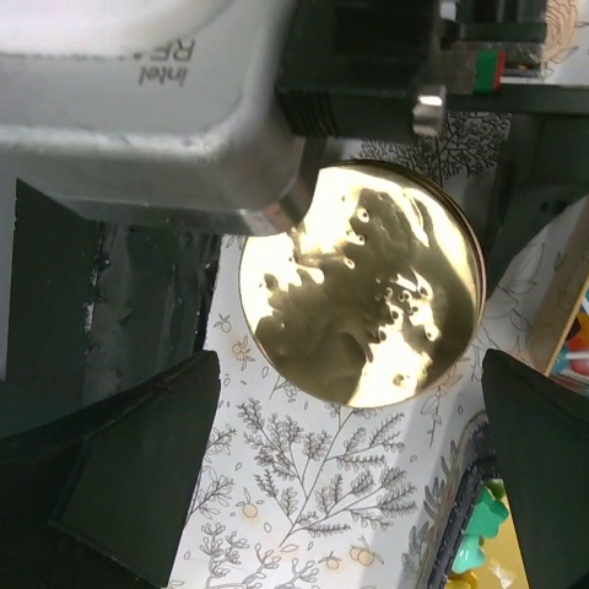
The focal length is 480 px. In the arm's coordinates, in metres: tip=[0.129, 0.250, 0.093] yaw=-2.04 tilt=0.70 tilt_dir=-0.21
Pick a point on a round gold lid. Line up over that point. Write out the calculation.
Round gold lid: at (361, 300)
Where the gripper would land: (358, 350)
Error right in the image ≈ 0.001 m
Error up in the image ≈ 0.017 m
Image right, in the arm's axes = (cos(yaw), sin(yaw)) = (cos(-2.04), sin(-2.04)) = (-0.452, -0.892)
Image up, in the arm's axes = (-sin(yaw), cos(yaw)) = (0.892, -0.452)
Move = error right × image right + error up × image up = 0.001 × (-0.452, -0.892) + 0.017 × (0.892, -0.452) = (0.015, -0.009) m
Goal = tip + move = (0.129, 0.250) + (0.015, -0.009) = (0.144, 0.241) m
Distance to move = √(0.015² + (-0.009)²) = 0.017 m
Lined up already (within 0.02 m)? 0.017 < 0.02, so yes
